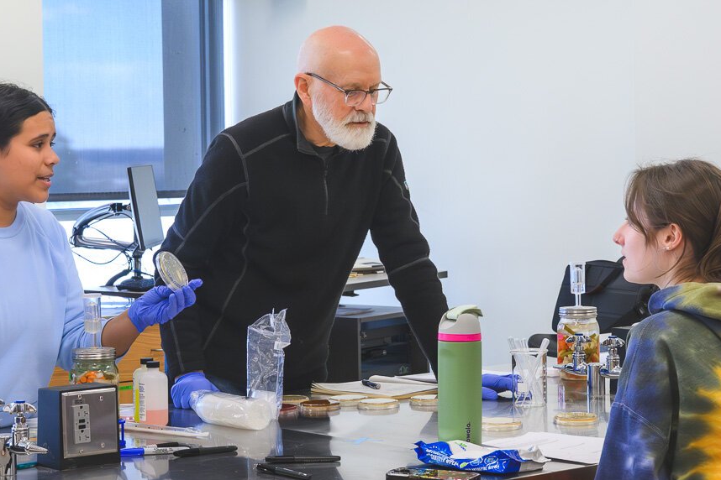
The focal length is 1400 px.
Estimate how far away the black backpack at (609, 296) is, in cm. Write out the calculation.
Opposite edges: (559, 291), (654, 291)
Real size ≈ 34.0 cm
Size in the image = 654 − 559 = 95 px
Distance = focal length × real size ÷ size in the image = 1400 × 34.0 ÷ 95 = 501.1 cm
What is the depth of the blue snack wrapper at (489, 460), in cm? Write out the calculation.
Opposite edges: (415, 451), (547, 460)
Real size ≈ 20.9 cm
Size in the image = √((547 − 415)² + (460 − 451)²) = 132 px
Distance = focal length × real size ÷ size in the image = 1400 × 20.9 ÷ 132 = 221.7 cm
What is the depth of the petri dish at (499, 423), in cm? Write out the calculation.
Opposite edges: (482, 424), (522, 424)
Real size ≈ 7.4 cm
Size in the image = 522 − 482 = 40 px
Distance = focal length × real size ÷ size in the image = 1400 × 7.4 ÷ 40 = 259.0 cm
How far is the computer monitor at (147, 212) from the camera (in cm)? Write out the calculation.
Opposite edges: (138, 165), (153, 249)
Real size ≈ 38.8 cm
Size in the image = √((153 − 138)² + (249 − 165)²) = 85 px
Distance = focal length × real size ÷ size in the image = 1400 × 38.8 ÷ 85 = 639.1 cm
